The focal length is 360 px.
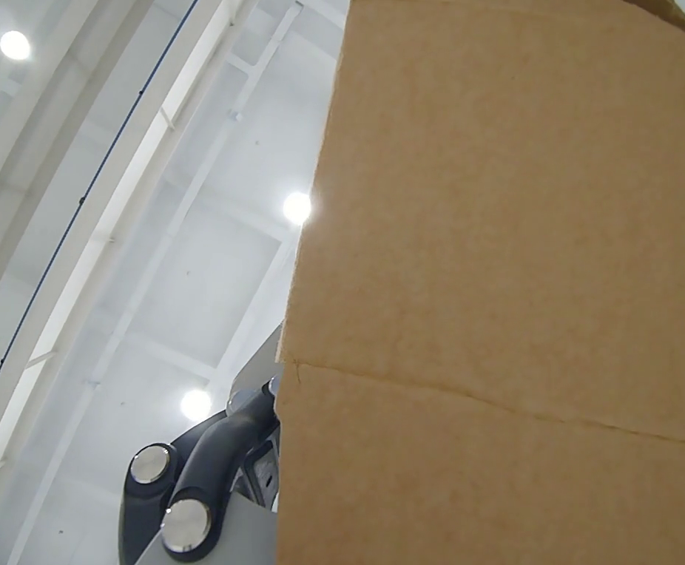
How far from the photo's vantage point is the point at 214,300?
11.200 feet

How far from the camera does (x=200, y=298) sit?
3.38m

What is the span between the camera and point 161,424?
11.941 ft

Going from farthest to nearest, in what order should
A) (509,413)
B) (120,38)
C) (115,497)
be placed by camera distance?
(115,497)
(120,38)
(509,413)

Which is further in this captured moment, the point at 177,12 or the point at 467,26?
the point at 177,12

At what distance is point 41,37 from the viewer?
98.29 inches

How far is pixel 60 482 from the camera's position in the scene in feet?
11.52

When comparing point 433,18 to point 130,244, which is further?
point 130,244

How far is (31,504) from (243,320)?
297.4 cm

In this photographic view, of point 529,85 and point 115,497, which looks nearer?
point 529,85

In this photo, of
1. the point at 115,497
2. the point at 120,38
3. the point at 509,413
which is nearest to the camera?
the point at 509,413

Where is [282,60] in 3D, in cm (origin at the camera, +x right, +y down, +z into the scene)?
(-56.7, -200.2, 314.4)

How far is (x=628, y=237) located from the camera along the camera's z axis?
0.182ft

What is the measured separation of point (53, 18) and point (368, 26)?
382.0 centimetres

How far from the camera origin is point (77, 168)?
2893 mm

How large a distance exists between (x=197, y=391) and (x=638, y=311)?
160.01 inches

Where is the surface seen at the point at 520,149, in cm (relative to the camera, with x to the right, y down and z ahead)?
(3.1, -2.3, 6.1)

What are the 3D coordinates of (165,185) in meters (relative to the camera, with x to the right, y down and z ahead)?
(-1.611, -0.864, 3.136)

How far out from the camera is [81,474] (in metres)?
3.55

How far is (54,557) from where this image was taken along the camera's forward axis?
11.727 feet

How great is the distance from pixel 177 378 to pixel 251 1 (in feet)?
11.47

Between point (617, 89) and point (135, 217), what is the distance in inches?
135.27

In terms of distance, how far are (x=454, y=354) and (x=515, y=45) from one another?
61mm
